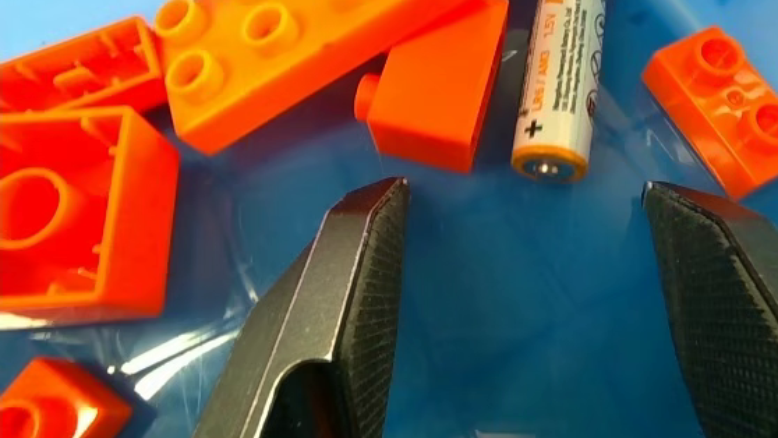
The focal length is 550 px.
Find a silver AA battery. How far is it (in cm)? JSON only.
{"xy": [558, 64], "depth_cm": 10.4}
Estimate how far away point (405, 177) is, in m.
0.10
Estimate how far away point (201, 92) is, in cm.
9.6
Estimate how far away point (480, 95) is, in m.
0.10
